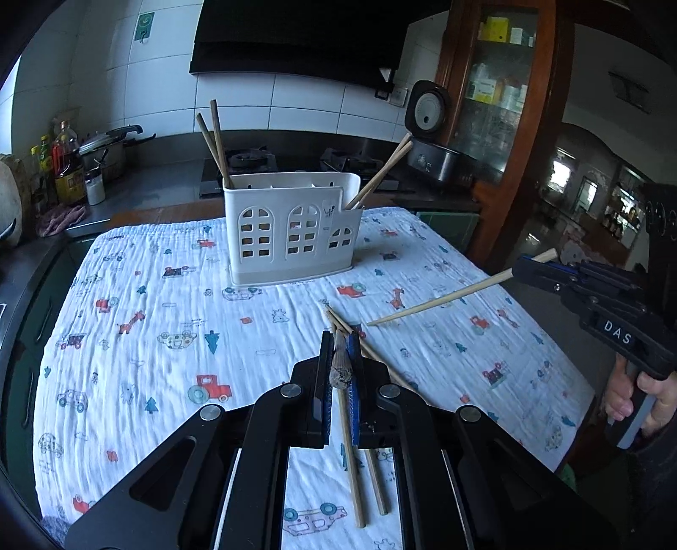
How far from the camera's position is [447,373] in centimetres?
28.3

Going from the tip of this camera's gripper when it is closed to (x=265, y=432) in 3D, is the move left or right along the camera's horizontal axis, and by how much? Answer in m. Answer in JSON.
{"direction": "left", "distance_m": 0.019}

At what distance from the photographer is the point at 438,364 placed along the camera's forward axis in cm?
29.1

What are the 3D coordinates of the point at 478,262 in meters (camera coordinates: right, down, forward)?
(0.659, -0.051, 1.136)

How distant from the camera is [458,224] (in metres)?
1.00

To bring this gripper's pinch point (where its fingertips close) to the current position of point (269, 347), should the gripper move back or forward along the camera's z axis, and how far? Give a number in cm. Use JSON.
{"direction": "forward", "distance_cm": 14.6}

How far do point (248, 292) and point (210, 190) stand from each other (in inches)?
17.91

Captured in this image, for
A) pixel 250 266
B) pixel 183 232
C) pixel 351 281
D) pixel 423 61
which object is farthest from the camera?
pixel 423 61

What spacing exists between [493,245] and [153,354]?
1263 mm

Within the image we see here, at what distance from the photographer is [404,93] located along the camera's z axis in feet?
3.58

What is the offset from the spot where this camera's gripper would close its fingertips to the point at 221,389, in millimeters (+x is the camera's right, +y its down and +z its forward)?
(-119, 80, 91)

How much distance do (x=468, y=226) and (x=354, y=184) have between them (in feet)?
2.82

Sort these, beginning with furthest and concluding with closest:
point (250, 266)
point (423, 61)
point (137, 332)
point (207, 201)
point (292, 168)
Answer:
1. point (423, 61)
2. point (292, 168)
3. point (207, 201)
4. point (250, 266)
5. point (137, 332)

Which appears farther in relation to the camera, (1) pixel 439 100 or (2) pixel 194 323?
(1) pixel 439 100

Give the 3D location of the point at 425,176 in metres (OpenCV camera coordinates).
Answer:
(0.361, -0.420, 1.040)

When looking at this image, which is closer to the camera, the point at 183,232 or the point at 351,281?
the point at 351,281

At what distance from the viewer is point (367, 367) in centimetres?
9.1

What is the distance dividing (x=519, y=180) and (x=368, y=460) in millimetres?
1138

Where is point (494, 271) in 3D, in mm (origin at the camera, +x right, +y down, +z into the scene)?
(827, -9, 1241)

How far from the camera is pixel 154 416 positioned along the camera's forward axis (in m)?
0.17

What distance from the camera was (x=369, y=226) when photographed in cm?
57.0

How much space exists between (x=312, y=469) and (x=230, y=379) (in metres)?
0.12

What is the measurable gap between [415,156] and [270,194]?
38.03 inches

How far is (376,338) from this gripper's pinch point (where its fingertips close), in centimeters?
19.4

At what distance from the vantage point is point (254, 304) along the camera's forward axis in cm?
32.6

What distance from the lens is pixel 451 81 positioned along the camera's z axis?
1023 millimetres
